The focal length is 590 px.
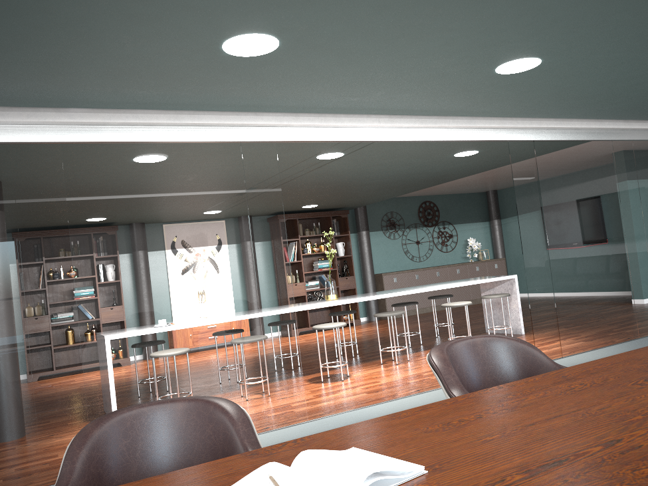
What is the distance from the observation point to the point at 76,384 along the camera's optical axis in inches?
123

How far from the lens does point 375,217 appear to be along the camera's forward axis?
11.0 meters

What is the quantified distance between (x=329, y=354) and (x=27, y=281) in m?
4.46

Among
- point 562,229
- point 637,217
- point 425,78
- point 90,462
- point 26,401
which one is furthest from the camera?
point 637,217

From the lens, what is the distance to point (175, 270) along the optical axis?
3.41m

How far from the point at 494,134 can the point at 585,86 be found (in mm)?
849

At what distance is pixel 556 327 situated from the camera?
478cm

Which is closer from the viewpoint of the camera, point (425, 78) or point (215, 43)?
point (215, 43)

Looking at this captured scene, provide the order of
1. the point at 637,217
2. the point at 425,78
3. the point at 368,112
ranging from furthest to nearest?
1. the point at 637,217
2. the point at 368,112
3. the point at 425,78

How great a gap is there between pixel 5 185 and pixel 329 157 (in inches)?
112

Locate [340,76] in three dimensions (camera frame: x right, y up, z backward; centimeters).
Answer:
(9, 88, -311)

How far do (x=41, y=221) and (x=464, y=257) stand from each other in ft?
32.1

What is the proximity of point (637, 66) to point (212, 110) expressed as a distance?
2.58m

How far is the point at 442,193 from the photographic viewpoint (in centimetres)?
1152

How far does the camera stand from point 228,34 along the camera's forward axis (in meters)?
2.41

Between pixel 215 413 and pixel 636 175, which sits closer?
pixel 215 413

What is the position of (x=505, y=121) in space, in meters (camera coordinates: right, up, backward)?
(1.42, 0.94, -4.59)

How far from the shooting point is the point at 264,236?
370 centimetres

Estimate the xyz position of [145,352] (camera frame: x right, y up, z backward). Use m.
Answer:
(-1.00, -0.61, -3.30)

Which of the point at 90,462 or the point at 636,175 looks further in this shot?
the point at 636,175

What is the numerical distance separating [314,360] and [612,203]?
3.55 meters

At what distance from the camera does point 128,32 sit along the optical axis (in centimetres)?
229

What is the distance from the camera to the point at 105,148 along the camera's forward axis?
330 centimetres
